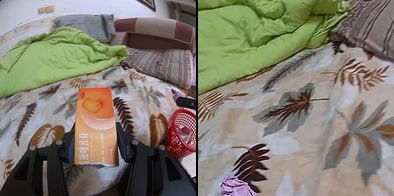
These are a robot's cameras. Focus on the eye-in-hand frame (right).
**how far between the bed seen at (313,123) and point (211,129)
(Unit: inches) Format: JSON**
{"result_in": 8.1}

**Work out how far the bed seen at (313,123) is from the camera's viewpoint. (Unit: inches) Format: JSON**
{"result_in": 15.3}

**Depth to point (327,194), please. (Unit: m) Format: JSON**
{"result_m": 0.253}

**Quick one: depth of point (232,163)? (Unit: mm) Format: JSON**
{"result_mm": 337}

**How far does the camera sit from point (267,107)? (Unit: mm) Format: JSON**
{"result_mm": 474}

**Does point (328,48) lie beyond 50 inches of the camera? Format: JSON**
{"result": false}

